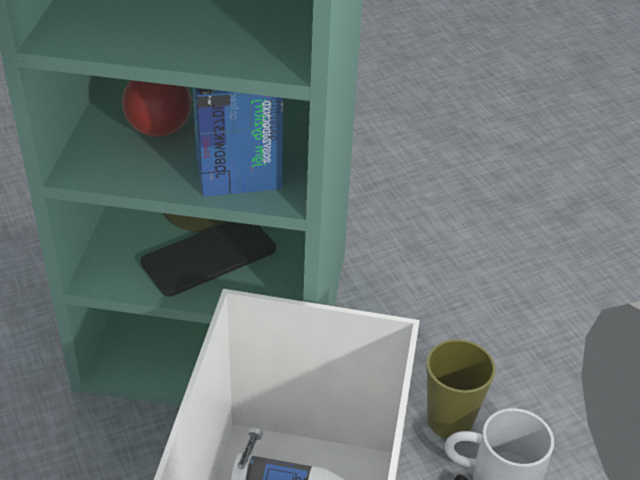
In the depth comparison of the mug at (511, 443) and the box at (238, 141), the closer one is the box.
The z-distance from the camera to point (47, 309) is 130 cm.
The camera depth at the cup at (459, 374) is 118 cm.
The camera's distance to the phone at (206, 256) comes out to 113 cm.
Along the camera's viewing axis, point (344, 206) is 127 cm out.
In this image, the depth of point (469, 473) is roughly 114 cm.
